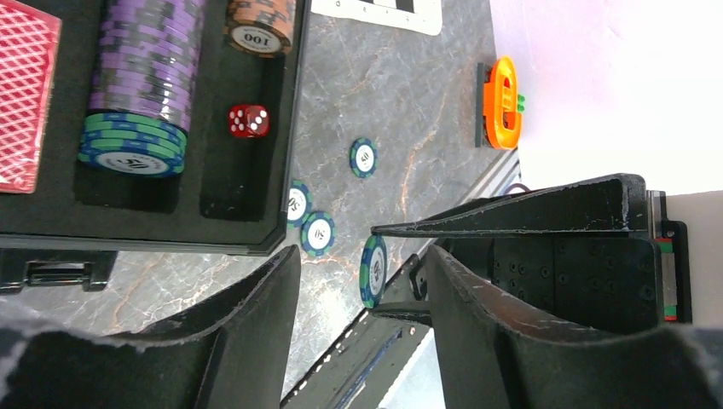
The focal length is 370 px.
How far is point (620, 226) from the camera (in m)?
0.136
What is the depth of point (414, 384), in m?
0.479
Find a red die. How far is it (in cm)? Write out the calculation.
Pixel: (247, 115)
Edge pixels: (229, 121), (268, 121)
Apparent size = 268 − 229 = 39 px
Physical size ≈ 2.2 cm
Distance from the camera = focal length × physical size ÷ apparent size = 370 × 2.2 ÷ 39 = 20.9 cm
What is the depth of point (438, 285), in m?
0.117
